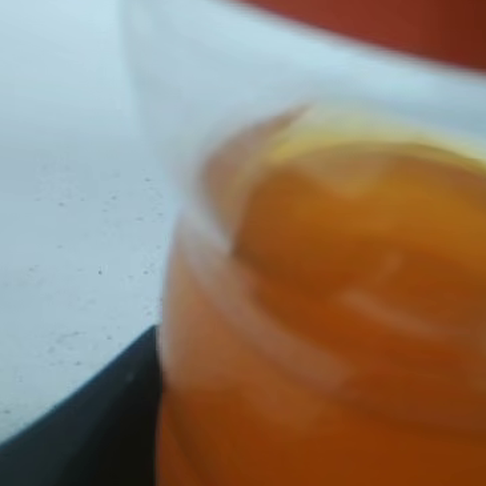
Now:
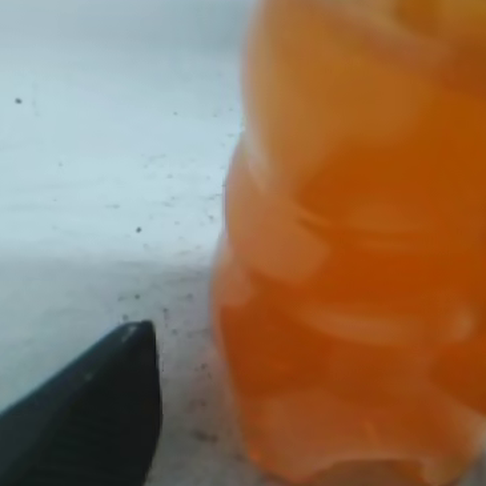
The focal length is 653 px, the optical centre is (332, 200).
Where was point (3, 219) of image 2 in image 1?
out of view
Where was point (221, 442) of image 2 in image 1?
out of view
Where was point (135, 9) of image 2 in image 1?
[77, 140]
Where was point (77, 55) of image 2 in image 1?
[0, 202]
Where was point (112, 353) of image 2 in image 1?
on the gripper
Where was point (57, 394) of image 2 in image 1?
on the gripper
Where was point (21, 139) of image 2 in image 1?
out of view
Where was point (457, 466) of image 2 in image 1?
out of view
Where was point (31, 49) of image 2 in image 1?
out of view
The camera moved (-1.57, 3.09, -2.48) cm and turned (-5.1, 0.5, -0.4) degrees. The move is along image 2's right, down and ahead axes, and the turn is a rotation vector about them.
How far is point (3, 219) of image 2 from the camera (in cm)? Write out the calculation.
In image 1: out of view, so can't triangulate
Depth by eye ≈ 15.7 cm
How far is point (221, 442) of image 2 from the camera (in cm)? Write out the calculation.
In image 1: out of view, so can't triangulate
Depth by eye ≈ 12.1 cm
